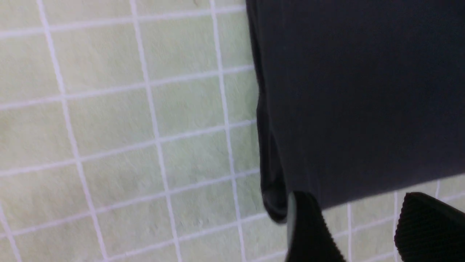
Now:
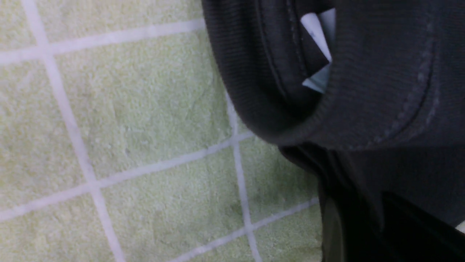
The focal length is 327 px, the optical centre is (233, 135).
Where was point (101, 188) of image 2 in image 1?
out of view
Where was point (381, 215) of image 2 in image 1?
on the gripper
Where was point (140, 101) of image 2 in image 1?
[265, 236]
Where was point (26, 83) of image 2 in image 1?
[231, 233]
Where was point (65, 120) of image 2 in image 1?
[240, 244]
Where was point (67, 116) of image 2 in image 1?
[241, 243]
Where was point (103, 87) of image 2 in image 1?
[253, 232]
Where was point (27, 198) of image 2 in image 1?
out of view
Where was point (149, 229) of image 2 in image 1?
out of view
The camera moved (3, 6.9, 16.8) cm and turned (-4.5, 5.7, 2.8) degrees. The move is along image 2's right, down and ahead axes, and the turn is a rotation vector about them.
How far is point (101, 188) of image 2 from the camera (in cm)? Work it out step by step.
In image 1: out of view, so can't triangulate
Depth by eye ≈ 10.2 cm
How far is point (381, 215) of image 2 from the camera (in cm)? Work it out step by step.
In image 1: it moves with the camera, so can't triangulate
Depth by eye ≈ 10.2 cm
